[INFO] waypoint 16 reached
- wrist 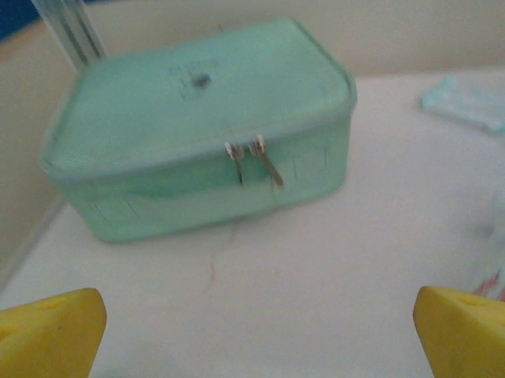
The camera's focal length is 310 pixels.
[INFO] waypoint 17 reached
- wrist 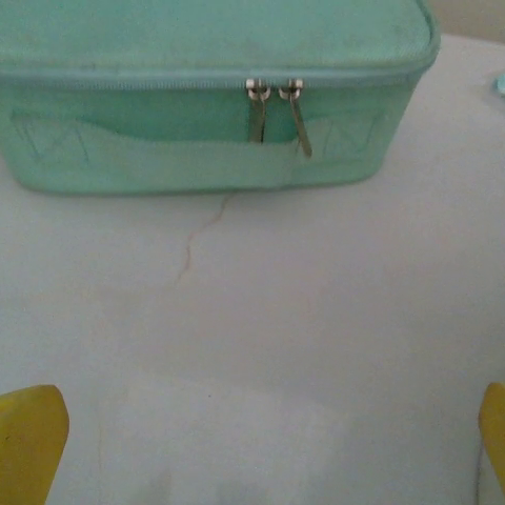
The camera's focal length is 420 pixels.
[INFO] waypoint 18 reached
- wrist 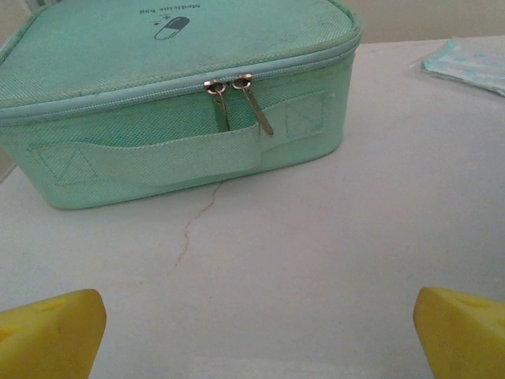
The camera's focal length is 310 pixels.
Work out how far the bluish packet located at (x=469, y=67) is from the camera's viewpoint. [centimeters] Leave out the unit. 30.4
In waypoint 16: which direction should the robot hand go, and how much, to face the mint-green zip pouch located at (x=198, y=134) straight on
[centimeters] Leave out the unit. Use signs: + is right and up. (-4.2, +1.0)
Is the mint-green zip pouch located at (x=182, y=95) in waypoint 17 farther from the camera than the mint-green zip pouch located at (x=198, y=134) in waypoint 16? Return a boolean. false
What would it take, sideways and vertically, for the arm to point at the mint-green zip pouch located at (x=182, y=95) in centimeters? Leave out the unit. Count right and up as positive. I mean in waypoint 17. (-4.1, +5.4)
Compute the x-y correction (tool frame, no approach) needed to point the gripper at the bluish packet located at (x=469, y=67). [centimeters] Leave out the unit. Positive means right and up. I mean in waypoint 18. (+21.2, +4.9)
